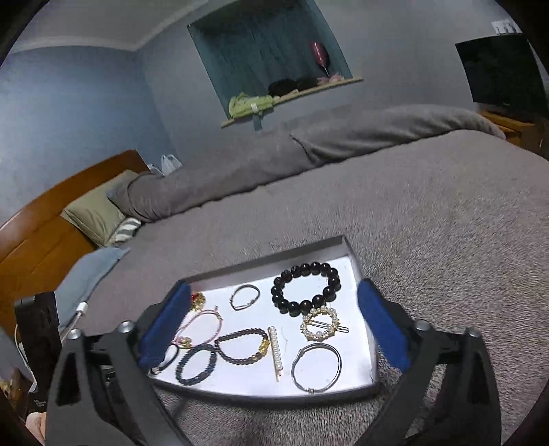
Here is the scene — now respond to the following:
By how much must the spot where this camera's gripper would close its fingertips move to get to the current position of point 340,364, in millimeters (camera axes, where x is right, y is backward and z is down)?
(60, -20, 86)

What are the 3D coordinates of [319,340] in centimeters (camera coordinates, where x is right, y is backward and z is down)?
(4.7, -18.2, 11.3)

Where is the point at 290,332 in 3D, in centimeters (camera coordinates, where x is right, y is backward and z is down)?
(2.0, -20.6, 11.5)

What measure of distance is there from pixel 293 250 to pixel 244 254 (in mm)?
141

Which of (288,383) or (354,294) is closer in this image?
(288,383)

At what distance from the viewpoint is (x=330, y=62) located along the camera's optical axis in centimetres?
195.0

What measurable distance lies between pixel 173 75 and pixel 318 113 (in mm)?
1937

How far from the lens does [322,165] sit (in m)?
0.66

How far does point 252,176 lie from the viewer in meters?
0.74

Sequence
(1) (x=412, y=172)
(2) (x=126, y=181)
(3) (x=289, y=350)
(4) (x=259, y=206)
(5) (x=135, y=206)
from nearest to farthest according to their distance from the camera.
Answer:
(3) (x=289, y=350)
(1) (x=412, y=172)
(4) (x=259, y=206)
(5) (x=135, y=206)
(2) (x=126, y=181)

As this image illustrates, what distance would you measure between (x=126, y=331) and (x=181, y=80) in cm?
267.5

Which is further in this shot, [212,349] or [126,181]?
[126,181]

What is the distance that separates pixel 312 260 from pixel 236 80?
2802mm

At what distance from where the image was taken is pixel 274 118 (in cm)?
205.0

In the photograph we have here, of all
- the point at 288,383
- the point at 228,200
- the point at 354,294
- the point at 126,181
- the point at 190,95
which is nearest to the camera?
the point at 288,383

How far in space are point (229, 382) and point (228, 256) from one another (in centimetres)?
26.6

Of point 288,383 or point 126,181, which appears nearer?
point 288,383

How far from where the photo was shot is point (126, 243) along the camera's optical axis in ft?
2.91

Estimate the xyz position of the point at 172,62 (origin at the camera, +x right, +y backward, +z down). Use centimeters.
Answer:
(-118.4, -174.0, -192.7)

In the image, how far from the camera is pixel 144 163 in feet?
5.31

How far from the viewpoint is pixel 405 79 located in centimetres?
154.7

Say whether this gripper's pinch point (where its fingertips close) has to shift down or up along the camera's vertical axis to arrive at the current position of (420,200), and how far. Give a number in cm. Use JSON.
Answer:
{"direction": "up", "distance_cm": 7.8}

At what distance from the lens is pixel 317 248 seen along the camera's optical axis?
0.896 feet

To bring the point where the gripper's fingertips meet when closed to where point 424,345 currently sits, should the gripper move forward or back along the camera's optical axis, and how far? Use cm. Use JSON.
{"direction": "back", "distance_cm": 7.8}

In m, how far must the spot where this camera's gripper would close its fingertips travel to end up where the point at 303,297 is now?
0.13

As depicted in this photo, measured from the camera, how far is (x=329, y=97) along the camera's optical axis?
6.083 ft

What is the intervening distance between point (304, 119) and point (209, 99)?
1.47 metres
